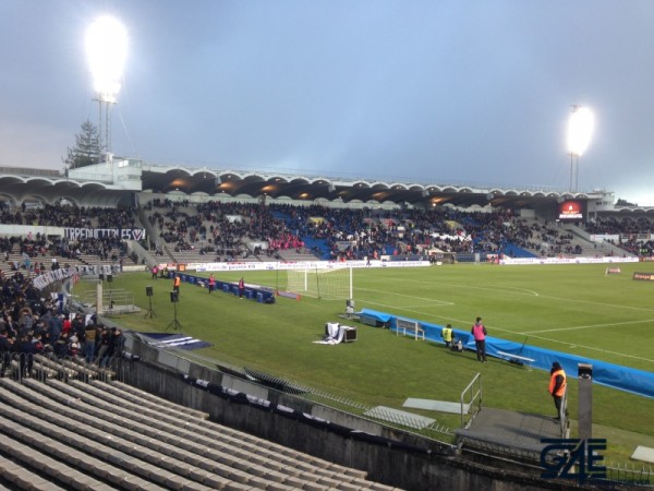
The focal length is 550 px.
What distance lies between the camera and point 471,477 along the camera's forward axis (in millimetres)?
9008

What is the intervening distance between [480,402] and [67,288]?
27.0 meters

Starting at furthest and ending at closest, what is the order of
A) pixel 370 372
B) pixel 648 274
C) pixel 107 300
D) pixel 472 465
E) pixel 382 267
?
1. pixel 382 267
2. pixel 648 274
3. pixel 107 300
4. pixel 370 372
5. pixel 472 465

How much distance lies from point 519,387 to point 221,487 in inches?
437

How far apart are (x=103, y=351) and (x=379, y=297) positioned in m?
24.0

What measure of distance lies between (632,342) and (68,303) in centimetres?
2571

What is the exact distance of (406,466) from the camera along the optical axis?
9695 millimetres

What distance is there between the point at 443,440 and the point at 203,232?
63.0 meters

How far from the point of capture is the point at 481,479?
890 centimetres

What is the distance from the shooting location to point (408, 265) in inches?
2793

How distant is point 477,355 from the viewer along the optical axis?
19.6 metres

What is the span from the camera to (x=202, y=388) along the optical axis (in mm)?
13008

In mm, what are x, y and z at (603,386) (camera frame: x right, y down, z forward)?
(8271, 4225, 16547)

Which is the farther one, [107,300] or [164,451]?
[107,300]

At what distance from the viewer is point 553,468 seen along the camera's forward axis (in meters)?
8.70

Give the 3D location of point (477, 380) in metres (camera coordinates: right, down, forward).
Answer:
(4.63, 4.13, 16.95)

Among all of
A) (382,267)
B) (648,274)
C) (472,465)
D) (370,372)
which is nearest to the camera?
(472,465)

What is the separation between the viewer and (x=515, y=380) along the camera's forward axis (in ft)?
56.2

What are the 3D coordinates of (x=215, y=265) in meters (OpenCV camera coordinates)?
(-12.29, 2.22, 60.81)

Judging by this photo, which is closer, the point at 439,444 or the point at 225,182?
the point at 439,444

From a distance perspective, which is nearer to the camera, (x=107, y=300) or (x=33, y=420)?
(x=33, y=420)

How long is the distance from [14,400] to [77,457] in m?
3.73

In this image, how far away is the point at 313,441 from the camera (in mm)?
10938
